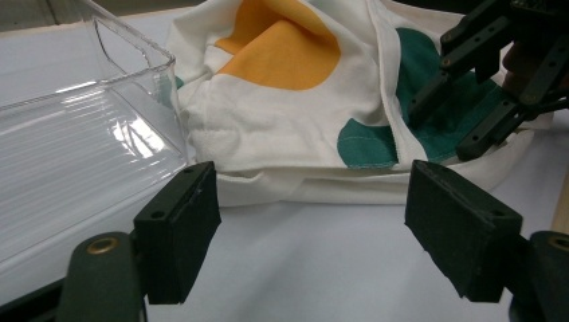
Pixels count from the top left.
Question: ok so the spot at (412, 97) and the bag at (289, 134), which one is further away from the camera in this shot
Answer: spot at (412, 97)

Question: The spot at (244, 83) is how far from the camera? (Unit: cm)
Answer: 19.8

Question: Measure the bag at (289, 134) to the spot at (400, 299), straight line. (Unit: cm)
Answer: 11.0

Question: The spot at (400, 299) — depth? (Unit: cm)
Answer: 15.3

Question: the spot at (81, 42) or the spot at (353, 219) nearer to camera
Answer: spot at (353, 219)

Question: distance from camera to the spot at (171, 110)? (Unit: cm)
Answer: 17.1

